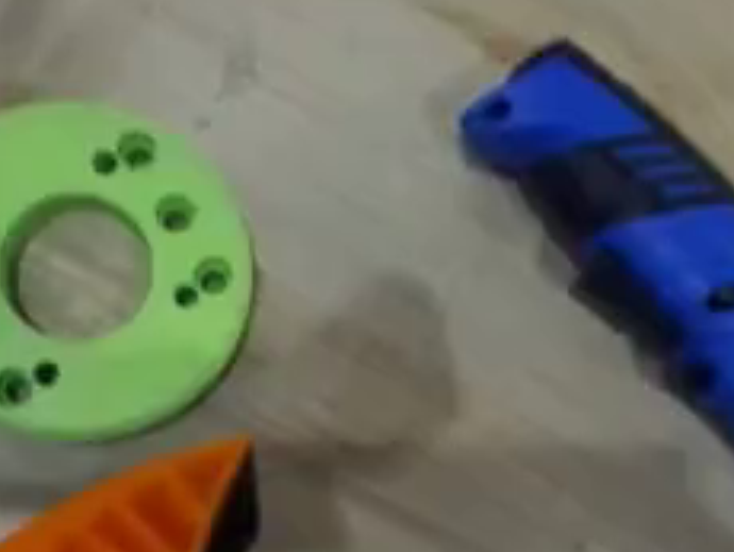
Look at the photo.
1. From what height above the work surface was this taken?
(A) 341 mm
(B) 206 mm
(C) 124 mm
A
